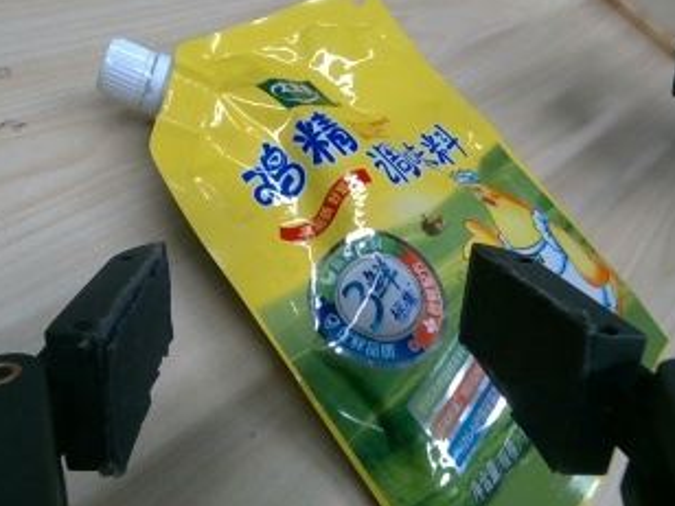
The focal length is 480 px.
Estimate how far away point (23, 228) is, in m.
0.149
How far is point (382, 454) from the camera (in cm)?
12.8
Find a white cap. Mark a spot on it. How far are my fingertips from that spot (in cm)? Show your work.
Where the fingertips would meet: at (316, 277), depth: about 11.4 cm
White cap: at (134, 73), depth: about 15.7 cm
Forward = object depth - fingertip depth = 15.7 - 11.4 = 4.3 cm
Right of the fingertips: about -5.6 cm
Down from the fingertips: about -6.5 cm
Total distance = sqrt(forward^2 + right^2 + down^2) = sqrt(4.3^2 + (-5.6)^2 + (-6.5)^2) = 9.6 cm
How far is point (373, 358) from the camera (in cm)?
13.5
